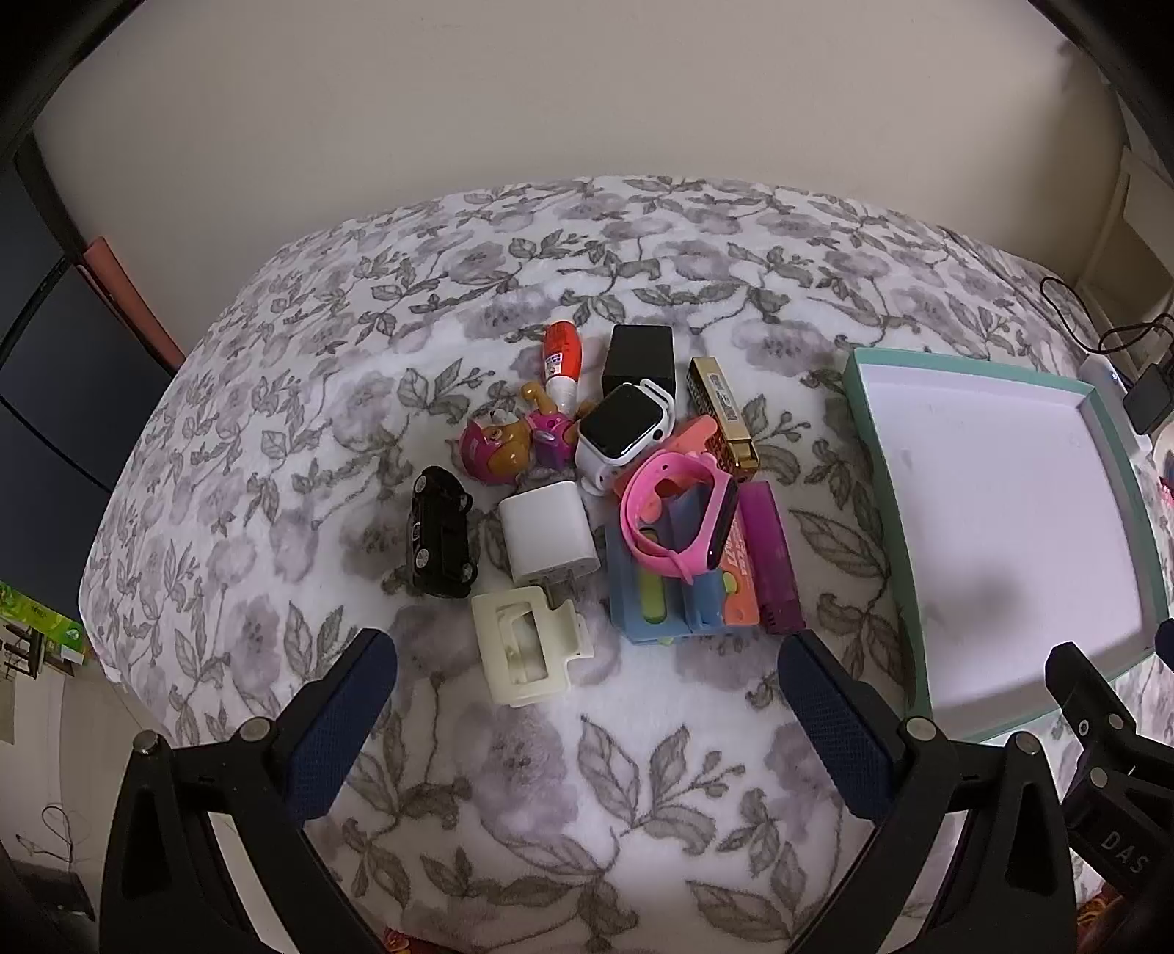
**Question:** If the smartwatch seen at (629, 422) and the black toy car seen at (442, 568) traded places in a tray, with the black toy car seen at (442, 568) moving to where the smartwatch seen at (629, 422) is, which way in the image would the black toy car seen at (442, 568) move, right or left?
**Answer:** Right

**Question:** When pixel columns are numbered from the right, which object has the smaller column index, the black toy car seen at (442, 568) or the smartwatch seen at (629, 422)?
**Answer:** The smartwatch

